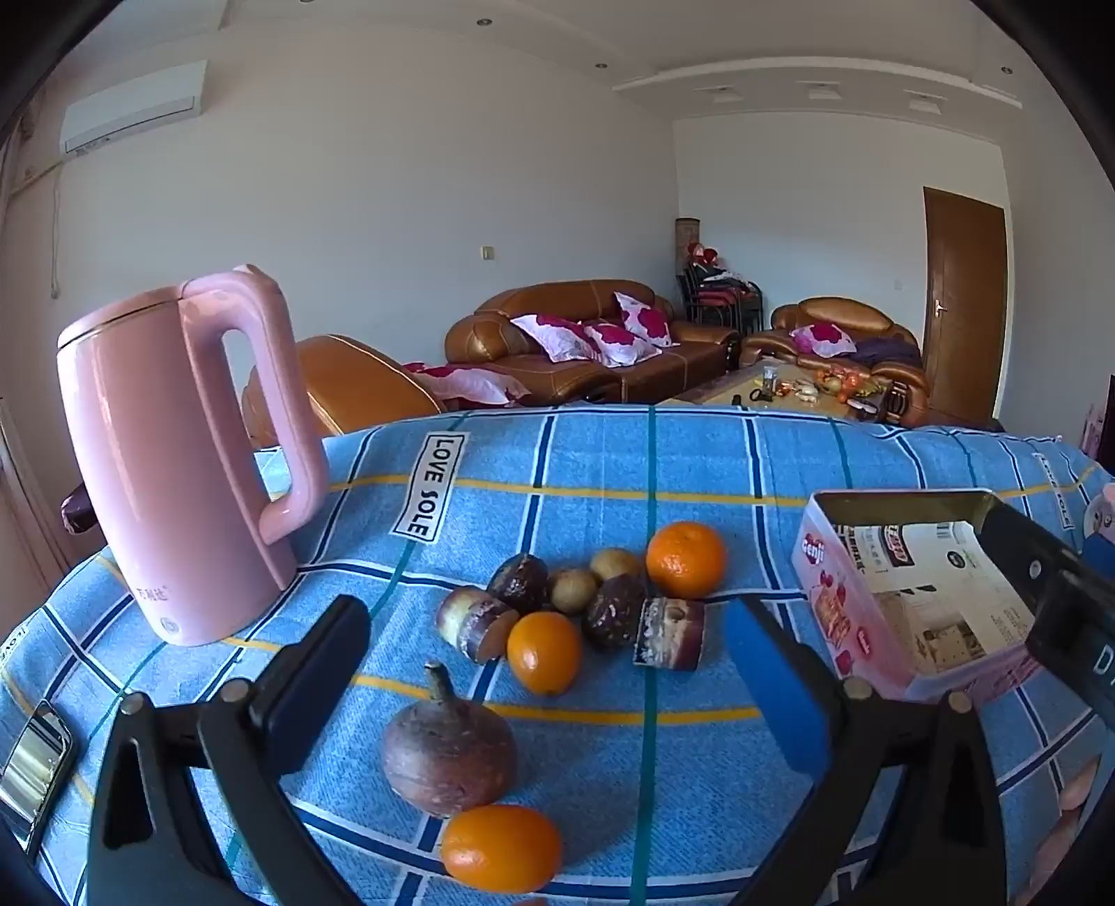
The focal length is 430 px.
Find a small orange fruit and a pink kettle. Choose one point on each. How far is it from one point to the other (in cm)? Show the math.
Small orange fruit: pixel (543, 643), depth ≈ 18.0 cm
Pink kettle: pixel (195, 533), depth ≈ 18.9 cm
Gap across the image ≈ 21.1 cm
Depth gap = 18.9 - 18.0 = 0.9 cm
Total distance = √(gap across the image² + depth gap²) = √(21.1² + 0.9²) = 21.1 cm
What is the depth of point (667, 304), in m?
3.400
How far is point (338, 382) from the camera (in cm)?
94.9
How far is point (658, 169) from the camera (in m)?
3.369
